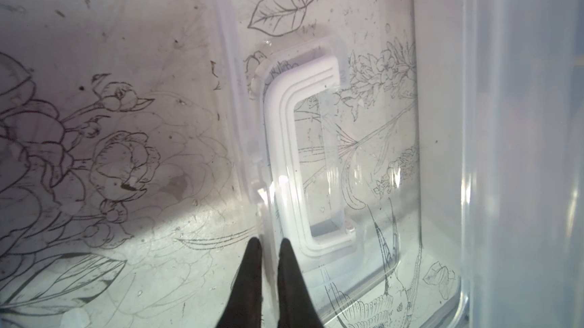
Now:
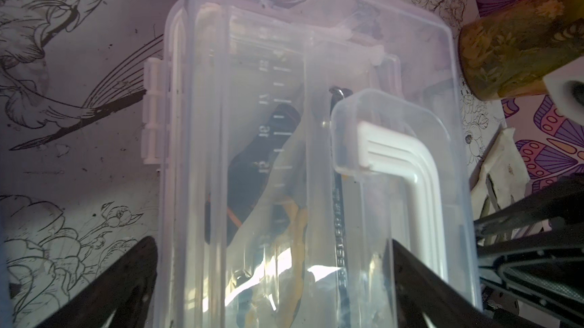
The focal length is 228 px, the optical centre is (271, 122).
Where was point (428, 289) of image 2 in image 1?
on the gripper
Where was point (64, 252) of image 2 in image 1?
[41, 135]
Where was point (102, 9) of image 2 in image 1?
out of view
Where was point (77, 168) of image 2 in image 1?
[49, 10]
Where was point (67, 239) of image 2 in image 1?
[43, 118]
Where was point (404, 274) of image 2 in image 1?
on the gripper
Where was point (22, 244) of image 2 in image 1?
out of view
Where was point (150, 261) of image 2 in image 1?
on the gripper
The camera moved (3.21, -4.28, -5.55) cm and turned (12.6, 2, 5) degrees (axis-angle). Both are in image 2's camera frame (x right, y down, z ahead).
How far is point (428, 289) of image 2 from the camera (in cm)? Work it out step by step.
Same point in image 1: it moves with the camera, so can't triangulate
Estimated depth ≈ 6.9 cm
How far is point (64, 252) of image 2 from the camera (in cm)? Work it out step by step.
Same point in image 1: (41, 135)
Lens distortion: small, but non-square pixels can throw off triangulation
Estimated depth ≈ 14.4 cm
